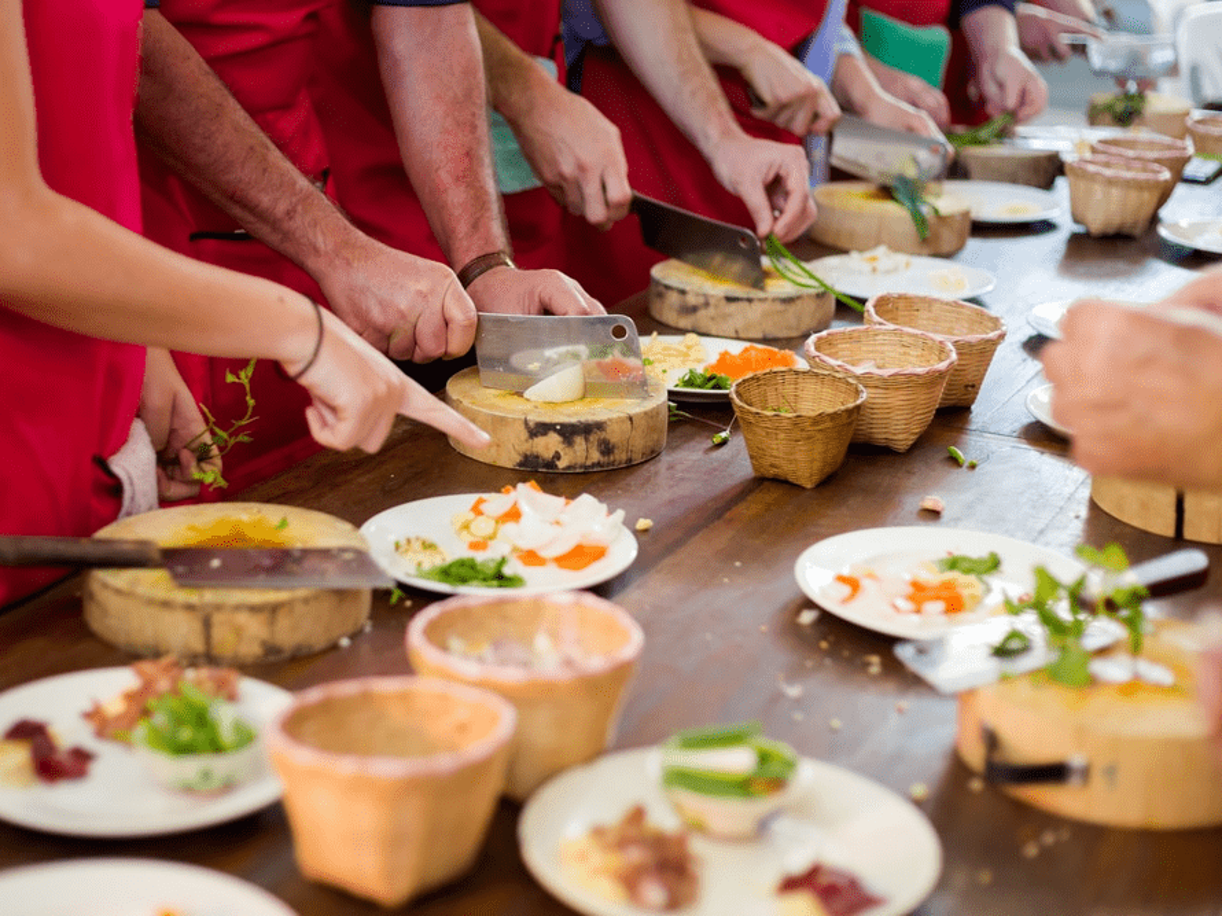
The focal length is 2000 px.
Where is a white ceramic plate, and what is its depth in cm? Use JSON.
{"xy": [906, 556], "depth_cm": 168.5}
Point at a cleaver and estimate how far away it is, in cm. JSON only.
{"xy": [560, 350], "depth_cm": 200.7}
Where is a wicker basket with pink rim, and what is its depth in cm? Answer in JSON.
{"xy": [537, 669], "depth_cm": 136.8}
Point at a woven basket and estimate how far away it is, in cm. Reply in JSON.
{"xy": [887, 378], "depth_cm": 194.8}
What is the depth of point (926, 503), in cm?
184.1
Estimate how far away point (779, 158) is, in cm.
273.0
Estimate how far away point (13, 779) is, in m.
1.333
